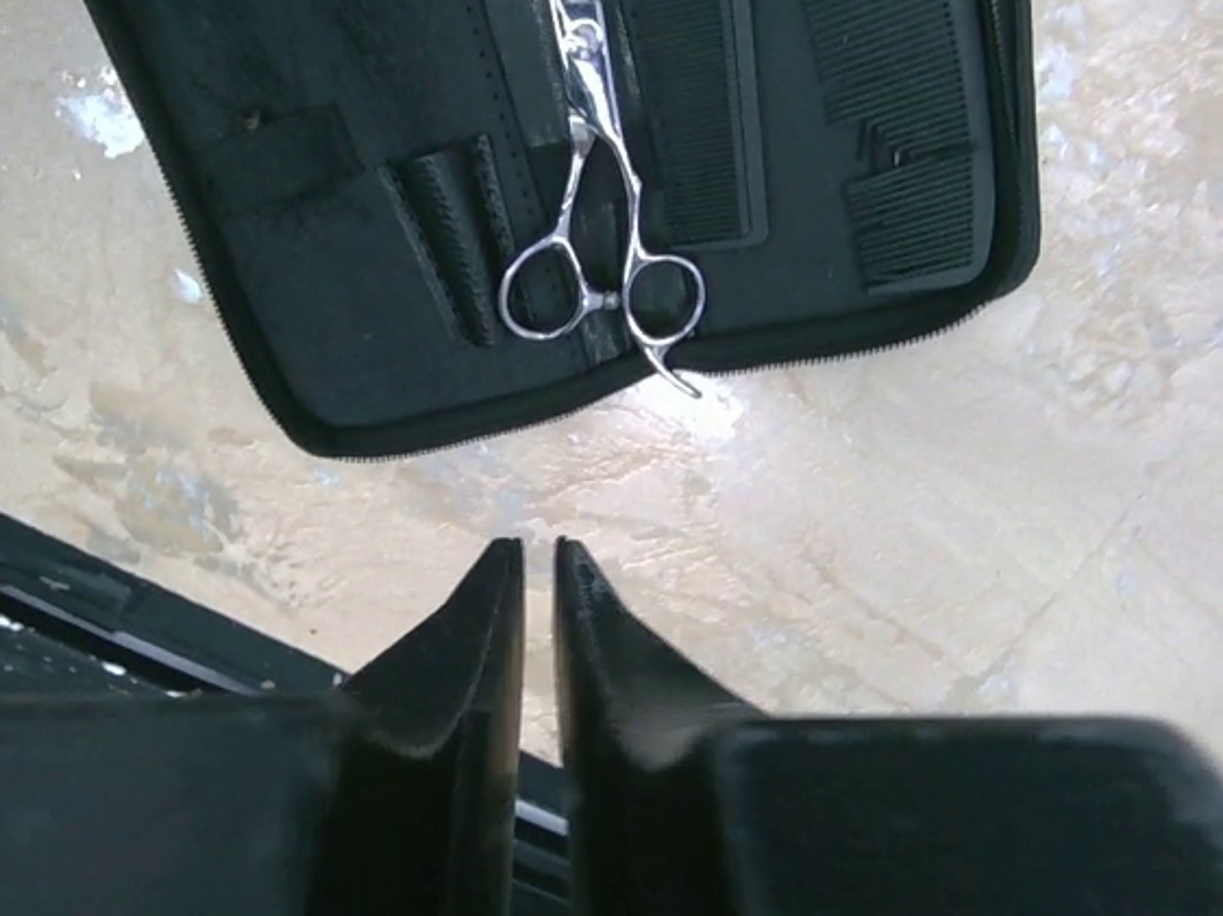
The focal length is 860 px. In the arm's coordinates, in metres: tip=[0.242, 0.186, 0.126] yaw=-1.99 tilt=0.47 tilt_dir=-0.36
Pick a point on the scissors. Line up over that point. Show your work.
Scissors: at (582, 70)
Where the gripper would land: (550, 369)
Offset right in the image ≈ 0.007 m
Offset up in the image ≈ 0.080 m
Image right, in the arm's axes = (cos(yaw), sin(yaw)) = (cos(-1.99), sin(-1.99)) = (-0.407, -0.913)
Image up, in the arm's axes = (-sin(yaw), cos(yaw)) = (0.913, -0.407)
Move = offset right * image right + offset up * image up = 0.007 * (-0.407, -0.913) + 0.080 * (0.913, -0.407) = (0.070, -0.039) m
New position = tip + move = (0.242, 0.186) + (0.070, -0.039) = (0.312, 0.147) m
Distance to move = sqrt(0.070^2 + (-0.039)^2) = 0.080 m
Lined up to begin with (within 0.02 m)? 0.080 >= 0.02, so no
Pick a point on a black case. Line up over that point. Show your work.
Black case: at (344, 81)
Where the gripper would land: (550, 369)
Offset right in the image ≈ -0.052 m
Offset up in the image ≈ 0.078 m
Image right, in the arm's axes = (cos(yaw), sin(yaw)) = (cos(-1.99), sin(-1.99)) = (-0.407, -0.913)
Image up, in the arm's axes = (-sin(yaw), cos(yaw)) = (0.913, -0.407)
Move = offset right * image right + offset up * image up = -0.052 * (-0.407, -0.913) + 0.078 * (0.913, -0.407) = (0.092, 0.016) m
New position = tip + move = (0.242, 0.186) + (0.092, 0.016) = (0.334, 0.202) m
Distance to move = sqrt(0.092^2 + 0.016^2) = 0.093 m
Lined up to begin with (within 0.02 m)? 0.093 >= 0.02, so no
